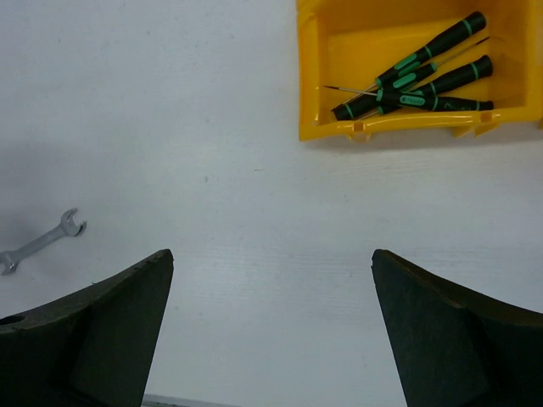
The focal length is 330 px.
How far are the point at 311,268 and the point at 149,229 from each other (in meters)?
0.20

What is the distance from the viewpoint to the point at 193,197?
38.3 centimetres

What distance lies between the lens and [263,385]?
0.37 meters

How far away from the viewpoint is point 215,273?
1.248 ft

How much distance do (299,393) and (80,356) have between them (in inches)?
13.29

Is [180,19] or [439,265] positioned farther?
[180,19]

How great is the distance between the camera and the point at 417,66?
0.987ft

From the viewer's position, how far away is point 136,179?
402 mm

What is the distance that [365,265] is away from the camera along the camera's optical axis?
0.34m

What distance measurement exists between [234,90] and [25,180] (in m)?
0.32

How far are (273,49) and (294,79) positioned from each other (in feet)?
0.13

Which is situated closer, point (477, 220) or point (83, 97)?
point (477, 220)

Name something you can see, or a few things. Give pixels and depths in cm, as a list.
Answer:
- yellow tray (310, 76): 29.9 cm

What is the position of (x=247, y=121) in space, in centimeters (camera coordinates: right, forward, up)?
(-3.1, 35.9, 9.1)

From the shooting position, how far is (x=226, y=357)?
383mm

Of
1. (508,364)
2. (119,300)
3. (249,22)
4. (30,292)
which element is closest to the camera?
(508,364)

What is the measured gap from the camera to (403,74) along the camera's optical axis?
0.996 feet

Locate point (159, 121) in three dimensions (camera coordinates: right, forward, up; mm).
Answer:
(-135, 388, 98)
